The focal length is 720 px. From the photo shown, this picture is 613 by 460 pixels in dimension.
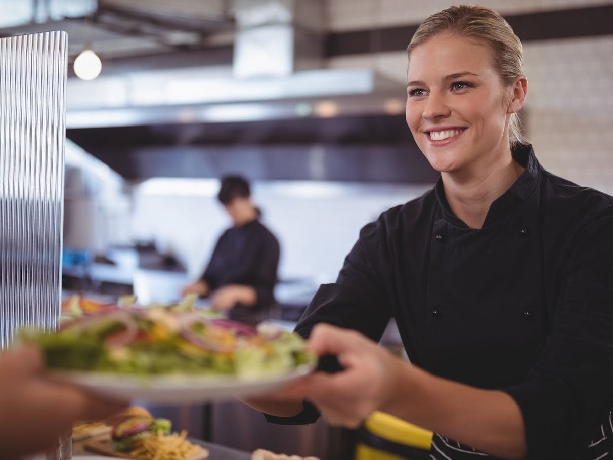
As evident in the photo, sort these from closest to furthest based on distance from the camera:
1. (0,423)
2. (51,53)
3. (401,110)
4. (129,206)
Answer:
(0,423), (51,53), (401,110), (129,206)

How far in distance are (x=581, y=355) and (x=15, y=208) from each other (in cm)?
106

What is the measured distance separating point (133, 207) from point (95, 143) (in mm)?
689

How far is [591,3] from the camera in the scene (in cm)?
468

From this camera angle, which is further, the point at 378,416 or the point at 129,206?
the point at 129,206

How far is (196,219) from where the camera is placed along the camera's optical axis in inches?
256

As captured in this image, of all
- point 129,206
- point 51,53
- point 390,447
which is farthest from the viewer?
point 129,206

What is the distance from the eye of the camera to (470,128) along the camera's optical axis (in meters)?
1.46

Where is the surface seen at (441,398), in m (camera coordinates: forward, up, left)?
(1.10, -0.26, -0.21)

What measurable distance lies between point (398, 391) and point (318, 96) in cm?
385

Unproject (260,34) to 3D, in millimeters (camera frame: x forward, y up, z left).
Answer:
(5173, 1396, 330)

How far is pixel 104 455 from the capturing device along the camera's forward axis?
1.84 meters

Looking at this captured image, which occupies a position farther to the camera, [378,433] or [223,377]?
[378,433]

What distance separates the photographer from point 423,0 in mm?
5340

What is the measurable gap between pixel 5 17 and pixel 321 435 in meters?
2.47

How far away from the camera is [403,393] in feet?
3.44

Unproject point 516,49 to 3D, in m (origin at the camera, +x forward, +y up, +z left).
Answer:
(1.53, 0.38, -0.44)

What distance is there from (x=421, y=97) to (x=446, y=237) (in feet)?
1.03

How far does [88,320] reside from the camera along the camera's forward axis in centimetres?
97

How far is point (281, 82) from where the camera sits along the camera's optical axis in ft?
16.0

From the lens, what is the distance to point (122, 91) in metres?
6.51

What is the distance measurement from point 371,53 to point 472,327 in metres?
4.34

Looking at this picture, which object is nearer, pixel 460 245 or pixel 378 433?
pixel 460 245
